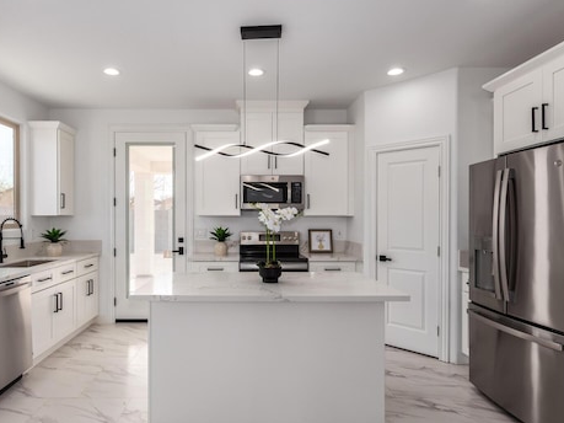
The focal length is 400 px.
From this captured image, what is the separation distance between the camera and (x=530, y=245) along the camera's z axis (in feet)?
8.39

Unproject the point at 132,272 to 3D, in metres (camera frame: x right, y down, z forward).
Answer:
(-1.86, 0.75, 4.80)

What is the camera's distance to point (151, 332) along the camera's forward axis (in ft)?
7.80

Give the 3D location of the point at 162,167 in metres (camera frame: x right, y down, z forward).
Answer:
(-1.49, -0.54, 4.87)

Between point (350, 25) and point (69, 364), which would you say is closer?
point (350, 25)

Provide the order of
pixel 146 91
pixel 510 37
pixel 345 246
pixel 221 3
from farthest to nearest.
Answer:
pixel 345 246, pixel 146 91, pixel 510 37, pixel 221 3

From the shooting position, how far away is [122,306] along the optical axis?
4.76 meters

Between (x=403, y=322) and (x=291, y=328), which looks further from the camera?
(x=403, y=322)

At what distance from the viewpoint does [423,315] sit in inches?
158

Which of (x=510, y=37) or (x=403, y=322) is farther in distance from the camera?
(x=403, y=322)

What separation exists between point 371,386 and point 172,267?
2998 millimetres

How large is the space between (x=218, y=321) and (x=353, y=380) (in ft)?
2.98

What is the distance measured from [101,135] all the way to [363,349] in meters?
3.95

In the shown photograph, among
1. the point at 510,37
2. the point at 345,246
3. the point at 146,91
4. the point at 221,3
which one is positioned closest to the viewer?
the point at 221,3

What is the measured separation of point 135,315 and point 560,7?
483 centimetres

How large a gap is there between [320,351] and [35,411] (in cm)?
198

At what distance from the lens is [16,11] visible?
2417mm

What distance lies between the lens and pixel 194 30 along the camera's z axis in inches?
111

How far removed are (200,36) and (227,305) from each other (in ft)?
6.35

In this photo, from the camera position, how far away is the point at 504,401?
9.15 feet

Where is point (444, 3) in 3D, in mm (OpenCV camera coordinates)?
(990, -1290, 2641)

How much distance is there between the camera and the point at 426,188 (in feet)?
13.2

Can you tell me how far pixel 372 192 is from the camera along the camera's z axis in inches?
172
